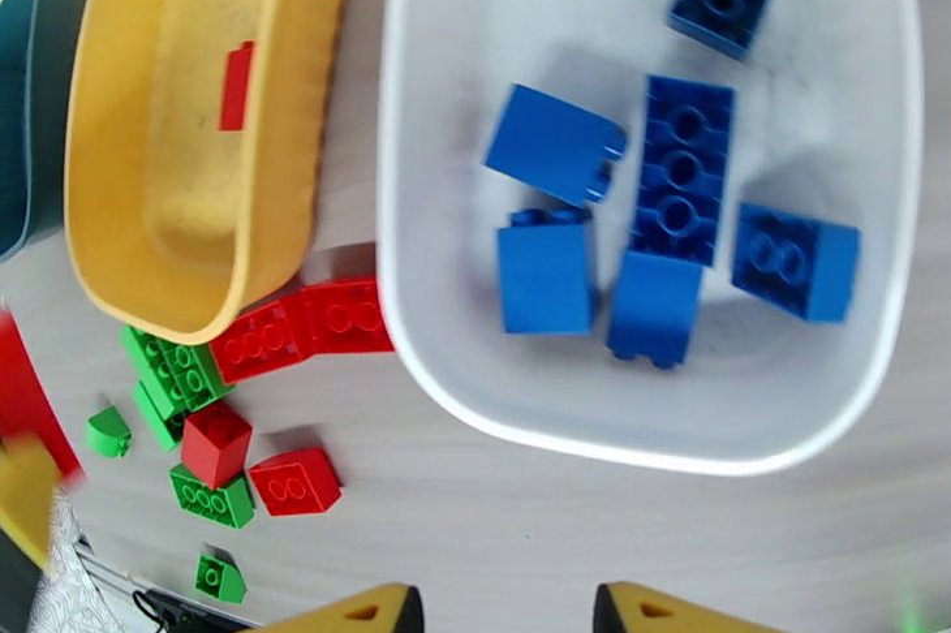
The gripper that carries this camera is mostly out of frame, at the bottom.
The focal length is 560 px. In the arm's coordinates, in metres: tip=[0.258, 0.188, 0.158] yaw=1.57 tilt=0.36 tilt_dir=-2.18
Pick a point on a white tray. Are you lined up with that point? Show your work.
White tray: pixel (551, 13)
Spot straight below the gripper: (612, 406)
Gap right in the image ≈ -0.030 m
Gap up in the image ≈ 0.143 m
Image right, in the arm's axes = (cos(yaw), sin(yaw)) = (cos(1.57), sin(1.57)) = (0.001, 1.000)
Image up, in the arm's axes = (-sin(yaw), cos(yaw)) = (-1.000, 0.001)
Move = gap right × image right + gap up × image up = -0.030 × (0.001, 1.000) + 0.143 × (-1.000, 0.001) = (-0.143, -0.030) m
Goal = tip + move = (0.258, 0.188) + (-0.143, -0.030) = (0.115, 0.158) m
Length of the move = √((-0.143)² + (-0.030)²) = 0.146 m
Lined up (within 0.02 m)? 0.146 ≥ 0.02, so no
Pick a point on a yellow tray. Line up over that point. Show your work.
Yellow tray: pixel (186, 214)
Spot straight below the gripper: (612, 406)
Gap right in the image ≈ -0.244 m
Gap up in the image ≈ 0.071 m
Image right, in the arm's axes = (cos(yaw), sin(yaw)) = (cos(1.57), sin(1.57)) = (0.001, 1.000)
Image up, in the arm's axes = (-sin(yaw), cos(yaw)) = (-1.000, 0.001)
Move = gap right × image right + gap up × image up = -0.244 × (0.001, 1.000) + 0.071 × (-1.000, 0.001) = (-0.071, -0.244) m
Goal = tip + move = (0.258, 0.188) + (-0.071, -0.244) = (0.187, -0.056) m
Length of the move = √((-0.071)² + (-0.244)²) = 0.254 m
Lined up before moving (within 0.02 m)? 0.254 ≥ 0.02, so no
